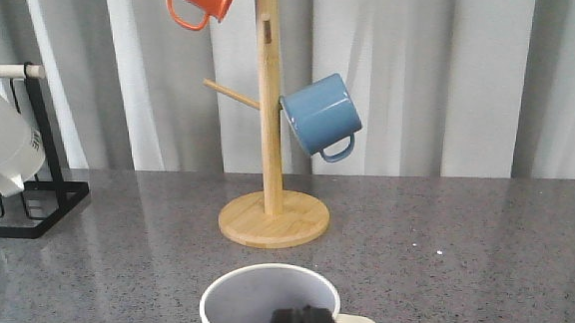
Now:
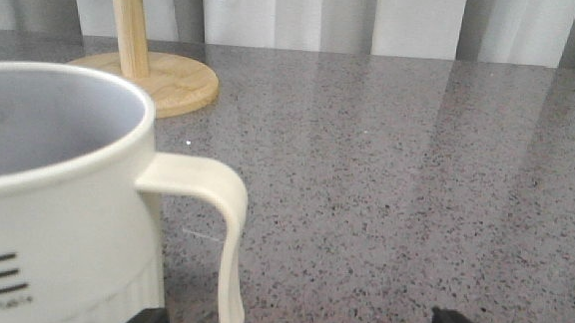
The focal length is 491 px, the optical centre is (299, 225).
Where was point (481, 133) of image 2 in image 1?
[528, 250]
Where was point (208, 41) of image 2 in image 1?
[315, 172]
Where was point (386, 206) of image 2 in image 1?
[456, 315]
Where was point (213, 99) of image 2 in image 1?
[326, 228]
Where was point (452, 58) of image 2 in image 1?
[508, 176]
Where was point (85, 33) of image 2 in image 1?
[226, 170]
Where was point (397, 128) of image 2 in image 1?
[463, 247]
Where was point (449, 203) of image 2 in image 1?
[501, 313]
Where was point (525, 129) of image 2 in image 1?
[564, 245]
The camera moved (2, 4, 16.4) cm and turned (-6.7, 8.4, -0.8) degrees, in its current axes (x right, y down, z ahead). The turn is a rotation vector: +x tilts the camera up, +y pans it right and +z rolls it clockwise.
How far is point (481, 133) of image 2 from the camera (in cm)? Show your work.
In image 1: (528, 250)
Lens distortion: small
Without the rotation = (528, 250) rotated by (6.7, -8.4, 0.8) degrees = (445, 195)
Shift in y = 195 - 133 = 62 px
Pixels from centre = 195 - 225 = -30 px
Depth = (focal length * move down - pixels from centre * move ahead) / shift = (491 * 4 - (-30) * 16.4) / 62 = (1964 - (-492)) / 62 = 2456 / 62 = 39.6 cm
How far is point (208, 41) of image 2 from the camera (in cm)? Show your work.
In image 1: (315, 172)
Lens distortion: small
Without the rotation = (315, 172) rotated by (6.7, -8.4, 0.8) degrees = (243, 112)
Shift in y = 112 - 41 = 71 px
Pixels from centre = 112 - 225 = -113 px
Depth = (focal length * move down - pixels from centre * move ahead) / shift = (491 * 4 - (-113) * 16.4) / 71 = (1964 - (-1853.2)) / 71 = 3817.2 / 71 = 53.8 cm
